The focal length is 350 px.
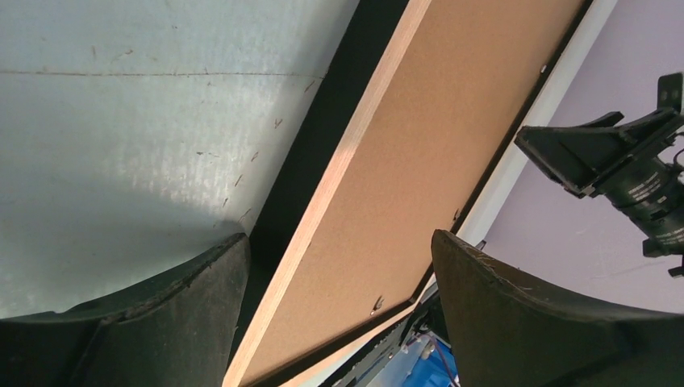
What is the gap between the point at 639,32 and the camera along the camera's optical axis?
0.644 m

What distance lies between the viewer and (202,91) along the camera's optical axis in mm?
103

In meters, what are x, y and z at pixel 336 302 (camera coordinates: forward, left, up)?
(0.250, 0.005, -0.078)

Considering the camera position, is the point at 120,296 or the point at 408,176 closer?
the point at 120,296

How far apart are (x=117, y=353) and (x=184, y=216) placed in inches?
2.54

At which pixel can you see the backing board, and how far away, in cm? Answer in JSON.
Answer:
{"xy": [435, 137], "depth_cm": 24.4}

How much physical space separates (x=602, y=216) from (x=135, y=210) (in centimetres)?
87.5

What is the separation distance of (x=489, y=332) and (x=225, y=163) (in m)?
0.099

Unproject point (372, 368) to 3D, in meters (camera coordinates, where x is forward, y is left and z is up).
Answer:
(0.541, -0.045, -0.273)

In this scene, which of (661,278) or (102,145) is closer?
(102,145)

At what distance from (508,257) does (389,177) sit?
30.27 inches

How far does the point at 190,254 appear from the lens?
0.132 metres

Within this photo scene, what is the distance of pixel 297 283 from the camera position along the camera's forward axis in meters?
0.188

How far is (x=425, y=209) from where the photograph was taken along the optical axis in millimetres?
312

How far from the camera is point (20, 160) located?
0.077 metres

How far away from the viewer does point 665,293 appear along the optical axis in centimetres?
68.9

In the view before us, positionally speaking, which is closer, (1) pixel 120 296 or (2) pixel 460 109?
(1) pixel 120 296

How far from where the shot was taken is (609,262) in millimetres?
734
